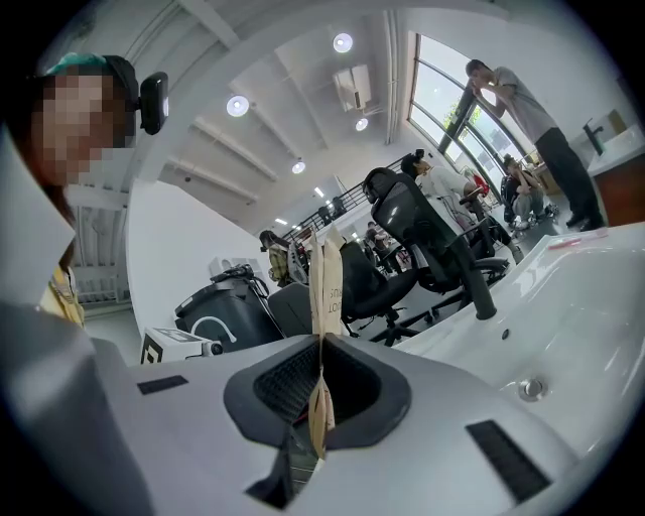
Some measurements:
[INFO] point 429,268 z-depth: 2.6 feet
[INFO] camera-to-point 385,333 distance: 3.3 feet
[INFO] point 256,267 depth estimate: 9.5 feet
[INFO] point 256,267 / point 347,150 distance: 17.9 feet
[INFO] camera depth of point 347,150: 17.1 feet
[INFO] point 418,258 distance from viewpoint: 2.8 feet
[INFO] point 414,145 distance from lens: 14.1 feet
[INFO] measured depth of point 380,121: 14.6 feet
